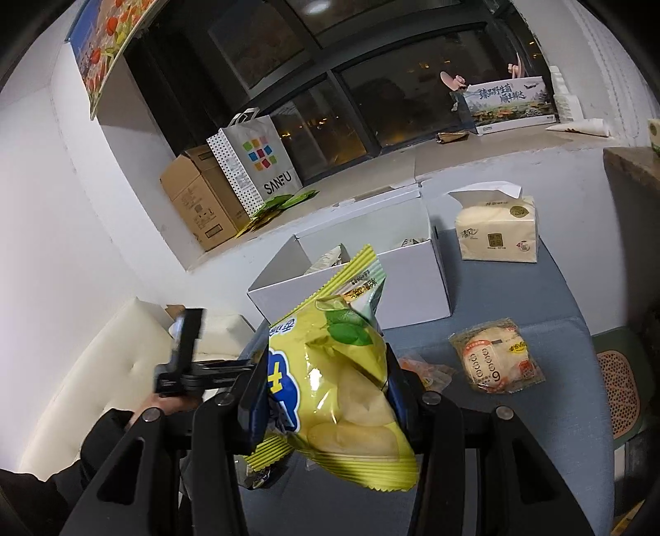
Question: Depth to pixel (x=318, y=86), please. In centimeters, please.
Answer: about 80 cm

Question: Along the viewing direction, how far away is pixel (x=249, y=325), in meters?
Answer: about 0.98 m

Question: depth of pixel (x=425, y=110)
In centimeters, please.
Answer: about 74 cm

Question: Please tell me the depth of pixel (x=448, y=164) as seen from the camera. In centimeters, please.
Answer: about 43 cm

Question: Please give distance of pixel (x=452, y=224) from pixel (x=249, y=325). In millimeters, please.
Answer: about 813 mm

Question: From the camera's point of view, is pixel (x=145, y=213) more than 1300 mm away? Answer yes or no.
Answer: no

